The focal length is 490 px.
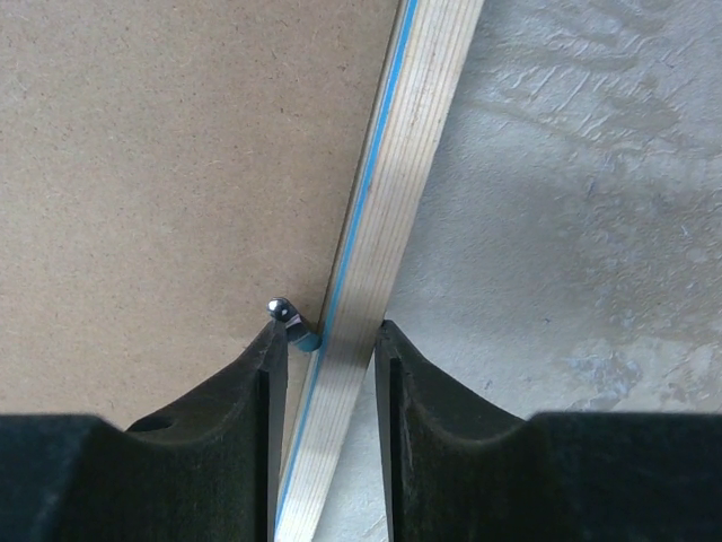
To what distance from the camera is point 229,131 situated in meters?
0.129

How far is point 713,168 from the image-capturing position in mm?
146

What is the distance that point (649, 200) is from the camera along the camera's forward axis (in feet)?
0.489

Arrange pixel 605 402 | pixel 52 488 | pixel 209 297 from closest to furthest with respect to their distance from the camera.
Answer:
pixel 52 488 < pixel 209 297 < pixel 605 402

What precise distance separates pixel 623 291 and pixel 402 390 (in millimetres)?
106

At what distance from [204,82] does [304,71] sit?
26 millimetres

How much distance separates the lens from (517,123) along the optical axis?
13.6cm

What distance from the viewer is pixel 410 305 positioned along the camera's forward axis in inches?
6.29

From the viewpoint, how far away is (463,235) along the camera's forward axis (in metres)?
0.150

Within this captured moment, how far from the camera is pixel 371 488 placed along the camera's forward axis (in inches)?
7.78

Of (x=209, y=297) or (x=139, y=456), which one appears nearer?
(x=139, y=456)

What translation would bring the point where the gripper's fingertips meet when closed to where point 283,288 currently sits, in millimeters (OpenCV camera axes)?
(-14, -12, 0)

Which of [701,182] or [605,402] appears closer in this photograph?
[701,182]

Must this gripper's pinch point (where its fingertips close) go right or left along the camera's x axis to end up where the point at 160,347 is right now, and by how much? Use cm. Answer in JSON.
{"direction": "left", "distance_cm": 5.4}

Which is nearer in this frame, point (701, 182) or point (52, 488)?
point (52, 488)

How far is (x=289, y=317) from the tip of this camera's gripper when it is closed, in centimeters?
1.4

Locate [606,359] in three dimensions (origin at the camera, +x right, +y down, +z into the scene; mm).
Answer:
(86, 31, 175)

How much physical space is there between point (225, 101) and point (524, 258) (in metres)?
0.099

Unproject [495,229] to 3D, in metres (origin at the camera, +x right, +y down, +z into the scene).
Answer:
(0.040, -0.012, 0.150)

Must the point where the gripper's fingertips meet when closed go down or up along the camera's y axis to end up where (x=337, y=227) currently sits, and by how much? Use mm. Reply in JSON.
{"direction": "up", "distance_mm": 30}

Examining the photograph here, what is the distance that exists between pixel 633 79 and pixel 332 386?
0.122m

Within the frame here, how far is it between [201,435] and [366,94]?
9.6cm

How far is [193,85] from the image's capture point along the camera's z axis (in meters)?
0.124

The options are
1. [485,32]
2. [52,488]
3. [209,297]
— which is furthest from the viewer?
[209,297]

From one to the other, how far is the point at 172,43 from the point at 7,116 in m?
0.047

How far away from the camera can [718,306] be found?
0.168m

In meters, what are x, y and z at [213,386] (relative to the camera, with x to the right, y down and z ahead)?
(-0.028, 0.022, 0.091)
